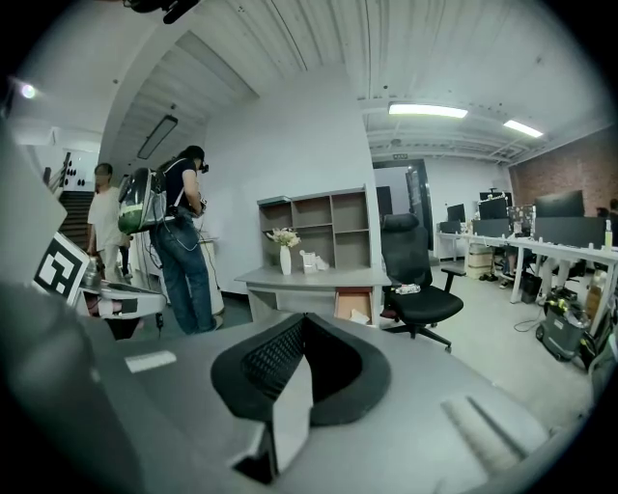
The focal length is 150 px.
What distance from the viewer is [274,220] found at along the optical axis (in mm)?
1331

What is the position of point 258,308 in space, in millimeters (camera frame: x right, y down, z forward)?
(-395, 523, 1086)

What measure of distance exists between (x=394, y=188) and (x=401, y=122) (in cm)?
201.3

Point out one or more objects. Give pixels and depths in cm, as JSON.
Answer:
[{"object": "wad", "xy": [359, 316], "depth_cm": 68.7}]

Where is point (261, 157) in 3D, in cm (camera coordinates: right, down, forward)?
(-46.7, -86.3, 132.0)

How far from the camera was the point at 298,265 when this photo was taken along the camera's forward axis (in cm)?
129.2

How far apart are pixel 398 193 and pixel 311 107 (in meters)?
3.341

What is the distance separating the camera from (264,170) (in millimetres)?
1319

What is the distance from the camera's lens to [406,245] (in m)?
1.237

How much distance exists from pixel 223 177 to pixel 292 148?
897 mm

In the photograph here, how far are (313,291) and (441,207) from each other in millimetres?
3807

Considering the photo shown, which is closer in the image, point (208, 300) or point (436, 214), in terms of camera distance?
point (208, 300)

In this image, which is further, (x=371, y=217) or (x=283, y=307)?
(x=283, y=307)

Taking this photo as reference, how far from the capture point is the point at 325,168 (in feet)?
3.738

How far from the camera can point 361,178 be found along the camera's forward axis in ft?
3.487

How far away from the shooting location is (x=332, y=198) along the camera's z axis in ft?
3.563

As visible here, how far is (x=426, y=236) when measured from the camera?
1190 millimetres

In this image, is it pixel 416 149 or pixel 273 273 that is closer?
pixel 273 273
